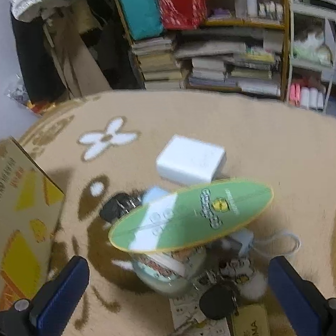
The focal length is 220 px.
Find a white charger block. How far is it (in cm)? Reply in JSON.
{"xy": [190, 160], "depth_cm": 22.6}
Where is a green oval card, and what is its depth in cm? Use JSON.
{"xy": [193, 215], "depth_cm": 18.0}
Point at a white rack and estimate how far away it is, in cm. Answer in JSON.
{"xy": [312, 47], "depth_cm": 59.5}
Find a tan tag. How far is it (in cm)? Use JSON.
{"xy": [251, 333], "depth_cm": 14.5}
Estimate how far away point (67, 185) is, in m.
0.268
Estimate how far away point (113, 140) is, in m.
0.305
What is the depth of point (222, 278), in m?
0.174
